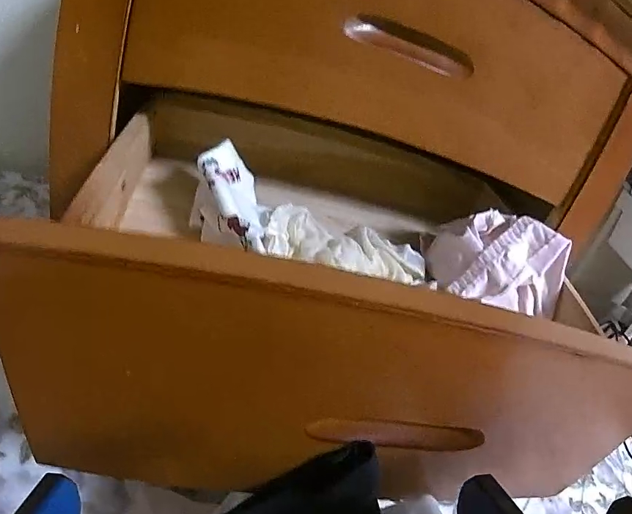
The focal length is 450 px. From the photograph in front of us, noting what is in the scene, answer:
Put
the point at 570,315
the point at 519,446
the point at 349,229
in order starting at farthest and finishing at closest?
the point at 349,229
the point at 570,315
the point at 519,446

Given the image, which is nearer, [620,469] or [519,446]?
[519,446]

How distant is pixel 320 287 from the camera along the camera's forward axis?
0.149 meters

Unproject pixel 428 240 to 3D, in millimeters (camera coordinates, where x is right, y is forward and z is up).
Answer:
(101, 399, 17)

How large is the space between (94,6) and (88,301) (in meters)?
0.219

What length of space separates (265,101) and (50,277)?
216 millimetres

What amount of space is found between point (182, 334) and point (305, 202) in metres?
0.285

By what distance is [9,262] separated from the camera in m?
0.123

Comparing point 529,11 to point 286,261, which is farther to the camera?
point 529,11

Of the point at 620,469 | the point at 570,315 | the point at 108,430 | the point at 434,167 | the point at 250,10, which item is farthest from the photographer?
the point at 620,469

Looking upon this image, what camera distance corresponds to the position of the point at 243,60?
0.285m

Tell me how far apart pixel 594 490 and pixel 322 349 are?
1.848 ft

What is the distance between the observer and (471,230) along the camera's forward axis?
0.357 metres

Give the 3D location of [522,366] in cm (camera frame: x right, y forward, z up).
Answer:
(9.4, 18.4, -4.5)

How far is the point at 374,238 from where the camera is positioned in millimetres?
361

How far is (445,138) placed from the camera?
13.19 inches

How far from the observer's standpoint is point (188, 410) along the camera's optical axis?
0.176 metres

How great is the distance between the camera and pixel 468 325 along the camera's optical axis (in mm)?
166

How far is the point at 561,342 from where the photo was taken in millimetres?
180

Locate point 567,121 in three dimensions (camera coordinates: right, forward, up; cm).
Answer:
(21.3, 32.9, 12.5)

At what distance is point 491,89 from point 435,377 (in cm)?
24.1

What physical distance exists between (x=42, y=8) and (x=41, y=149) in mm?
249

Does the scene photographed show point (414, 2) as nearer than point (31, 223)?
No
